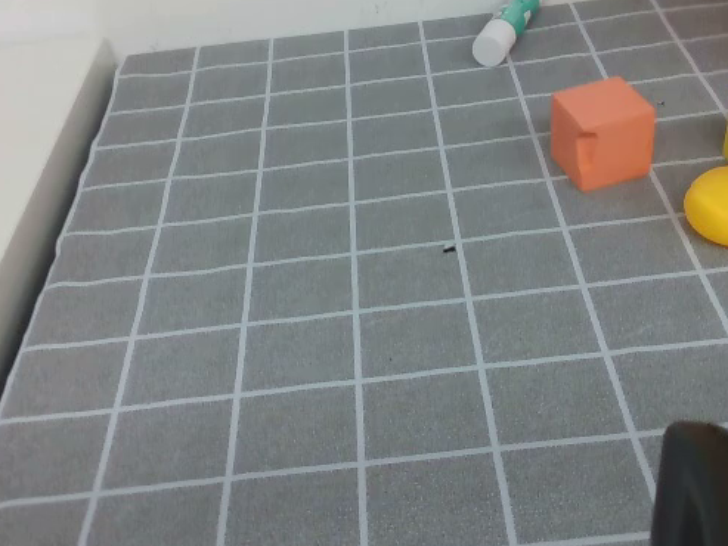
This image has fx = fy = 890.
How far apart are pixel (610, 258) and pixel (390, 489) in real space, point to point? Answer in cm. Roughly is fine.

14cm

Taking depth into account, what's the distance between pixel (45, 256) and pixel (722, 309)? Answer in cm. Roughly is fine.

32cm

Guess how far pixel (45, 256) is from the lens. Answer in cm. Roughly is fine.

45cm

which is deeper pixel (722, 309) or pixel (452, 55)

Pixel (452, 55)

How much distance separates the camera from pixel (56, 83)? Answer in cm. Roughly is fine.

54cm

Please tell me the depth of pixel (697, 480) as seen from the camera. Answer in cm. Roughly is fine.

9cm

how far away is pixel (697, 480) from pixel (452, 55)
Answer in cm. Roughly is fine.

46cm

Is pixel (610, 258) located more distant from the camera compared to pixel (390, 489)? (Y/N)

Y

